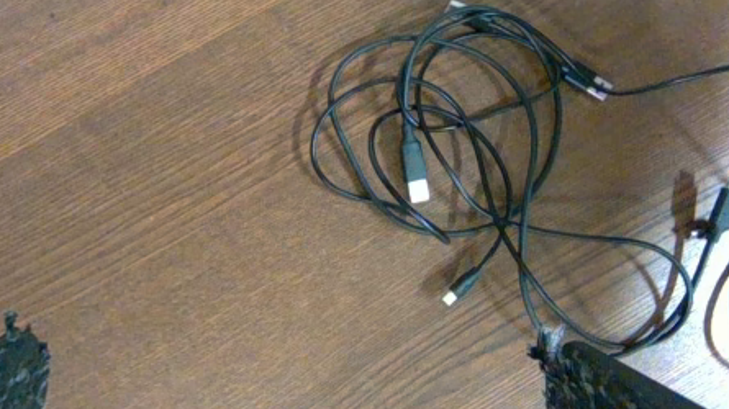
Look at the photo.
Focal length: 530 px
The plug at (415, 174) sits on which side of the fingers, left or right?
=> For the plug at (415, 174), it's right.
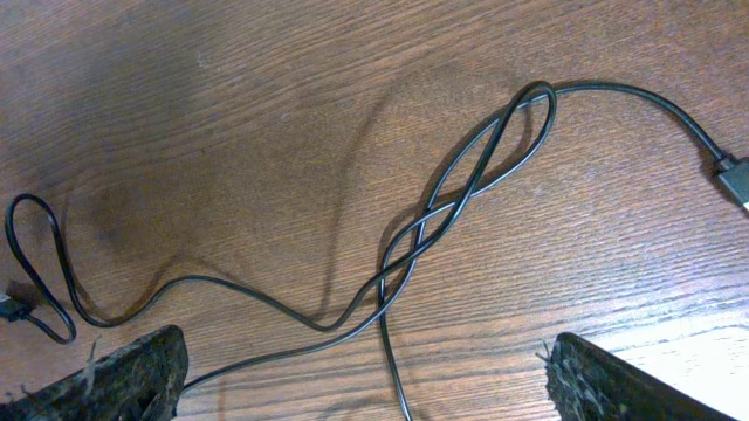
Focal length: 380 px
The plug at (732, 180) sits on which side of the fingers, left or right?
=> For the plug at (732, 180), it's right.
